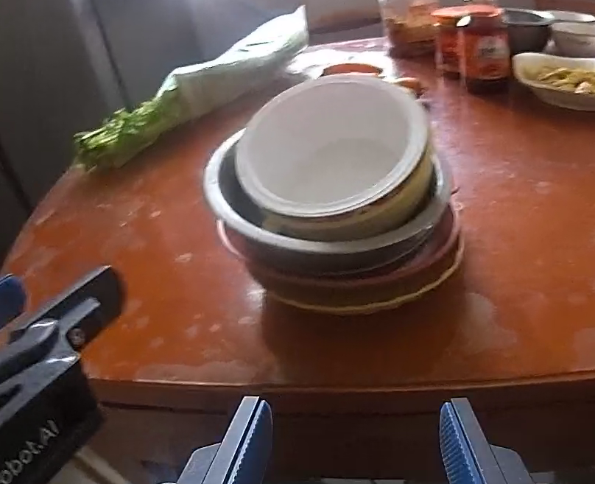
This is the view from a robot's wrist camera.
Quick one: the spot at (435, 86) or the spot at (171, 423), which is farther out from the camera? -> The spot at (435, 86) sits farther back.
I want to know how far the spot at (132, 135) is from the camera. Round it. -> It's about 0.56 m away.
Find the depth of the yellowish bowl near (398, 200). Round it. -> Around 0.23 m.
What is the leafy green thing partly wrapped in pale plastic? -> It looks like a bunch of leafy green vegetables in a plastic bag.
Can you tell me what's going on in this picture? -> A stack of bowls and basins sits on a glossy reddish-brown wooden table, with bagged greens, jars and dishes of food behind it and parts of robot grippers in the foreground.
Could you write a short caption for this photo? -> Robot grippers facing a stack of bowls on a wooden table.
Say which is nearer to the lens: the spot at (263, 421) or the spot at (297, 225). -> The spot at (263, 421) is nearer the lens.
